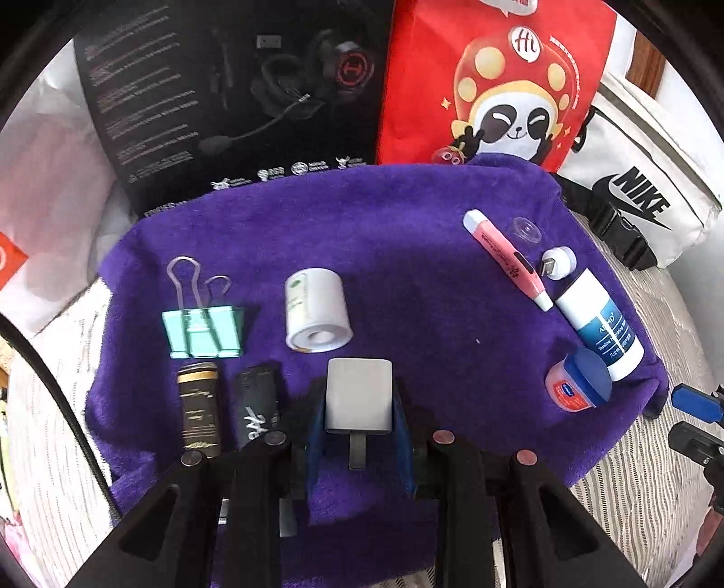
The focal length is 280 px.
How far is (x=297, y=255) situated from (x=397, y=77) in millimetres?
145

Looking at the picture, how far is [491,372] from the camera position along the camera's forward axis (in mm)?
138

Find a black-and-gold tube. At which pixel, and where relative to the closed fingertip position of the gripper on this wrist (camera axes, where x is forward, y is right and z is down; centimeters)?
(199, 407), offset (-1.9, -7.4, 1.0)

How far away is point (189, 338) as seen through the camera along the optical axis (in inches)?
4.91

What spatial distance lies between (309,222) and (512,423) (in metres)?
0.17

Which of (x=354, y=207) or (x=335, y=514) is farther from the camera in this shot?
(x=354, y=207)

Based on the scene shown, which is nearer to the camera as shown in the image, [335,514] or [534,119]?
[335,514]

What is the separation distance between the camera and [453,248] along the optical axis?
0.583 ft

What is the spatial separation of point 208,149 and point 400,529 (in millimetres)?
254

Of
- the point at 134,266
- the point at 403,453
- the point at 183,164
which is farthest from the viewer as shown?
the point at 183,164

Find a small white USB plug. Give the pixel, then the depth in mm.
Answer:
(559, 264), 158 mm

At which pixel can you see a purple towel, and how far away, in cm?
(385, 234), 17.8 cm

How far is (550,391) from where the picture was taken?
0.13 meters

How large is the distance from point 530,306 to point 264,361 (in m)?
0.17

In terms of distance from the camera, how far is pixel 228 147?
15.6 centimetres

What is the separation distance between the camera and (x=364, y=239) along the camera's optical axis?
0.17 metres

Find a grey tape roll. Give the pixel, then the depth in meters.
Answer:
(316, 312), 0.119 meters

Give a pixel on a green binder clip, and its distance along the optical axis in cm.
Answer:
[204, 329], 12.5 cm

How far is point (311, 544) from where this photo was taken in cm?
9.2

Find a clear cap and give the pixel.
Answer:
(525, 231)

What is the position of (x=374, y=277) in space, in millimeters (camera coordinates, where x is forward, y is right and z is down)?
(162, 10, -22)

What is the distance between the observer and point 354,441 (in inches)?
4.04

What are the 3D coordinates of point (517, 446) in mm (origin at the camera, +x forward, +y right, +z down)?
(118, 86, 71)
